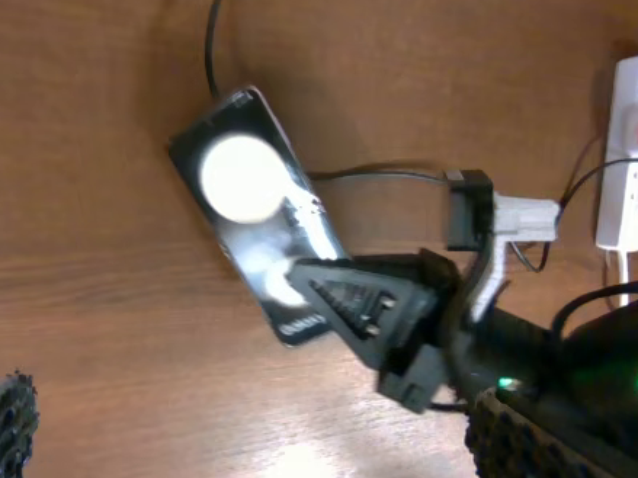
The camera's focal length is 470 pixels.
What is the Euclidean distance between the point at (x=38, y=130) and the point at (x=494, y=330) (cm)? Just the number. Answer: 29.5
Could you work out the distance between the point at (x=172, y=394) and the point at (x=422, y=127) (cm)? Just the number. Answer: 30.3
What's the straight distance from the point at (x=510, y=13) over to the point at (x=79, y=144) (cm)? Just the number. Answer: 40.5
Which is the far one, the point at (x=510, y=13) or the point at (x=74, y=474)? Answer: point at (x=510, y=13)
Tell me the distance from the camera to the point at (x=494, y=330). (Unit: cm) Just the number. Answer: 27.0
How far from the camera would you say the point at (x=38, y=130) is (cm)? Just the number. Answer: 27.6
